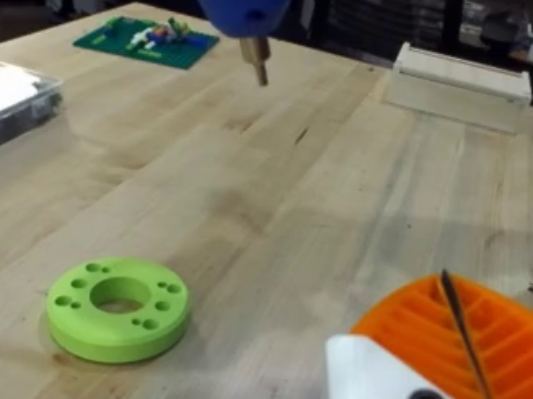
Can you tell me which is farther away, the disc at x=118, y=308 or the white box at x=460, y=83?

the white box

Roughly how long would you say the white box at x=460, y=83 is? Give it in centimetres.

approx. 19.3 cm

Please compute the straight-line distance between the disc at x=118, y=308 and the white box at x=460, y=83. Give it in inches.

approx. 24.1 in

